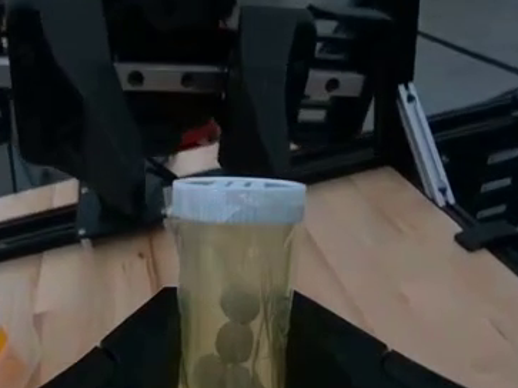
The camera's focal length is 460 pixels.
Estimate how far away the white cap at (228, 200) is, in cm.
9.0
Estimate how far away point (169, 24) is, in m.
0.17
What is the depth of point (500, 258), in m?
0.45
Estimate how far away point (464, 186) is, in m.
0.64
